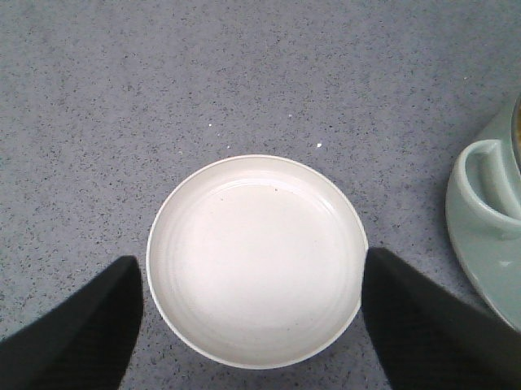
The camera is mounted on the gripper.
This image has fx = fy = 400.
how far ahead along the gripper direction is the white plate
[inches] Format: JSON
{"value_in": 8.8}
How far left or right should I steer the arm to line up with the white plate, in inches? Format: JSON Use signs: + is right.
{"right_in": 0.5}
